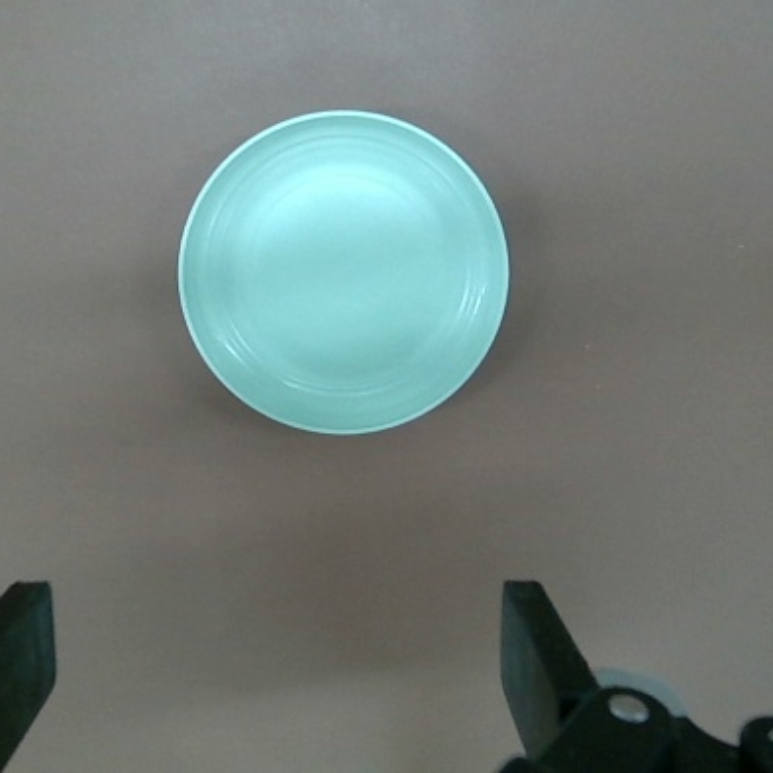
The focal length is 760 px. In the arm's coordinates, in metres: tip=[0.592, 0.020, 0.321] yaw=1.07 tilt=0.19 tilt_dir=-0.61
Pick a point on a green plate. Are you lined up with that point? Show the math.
Green plate: pixel (344, 273)
Spot straight below the gripper: (320, 269)
Error right in the image: about 0.014 m
Error up in the image: about -0.003 m
Image right, in the arm's axes = (cos(yaw), sin(yaw)) = (cos(1.07), sin(1.07)) = (0.480, 0.877)
Image up, in the arm's axes = (-sin(yaw), cos(yaw)) = (-0.877, 0.480)
Move = error right * image right + error up * image up = 0.014 * (0.480, 0.877) + (-0.003) * (-0.877, 0.480) = (0.009, 0.011) m
New position = tip + move = (0.592, 0.020) + (0.009, 0.011) = (0.601, 0.031) m
Distance to move = sqrt(0.009^2 + 0.011^2) = 0.014 m
Lined up (within 0.02 m)? 0.014 < 0.02, so yes
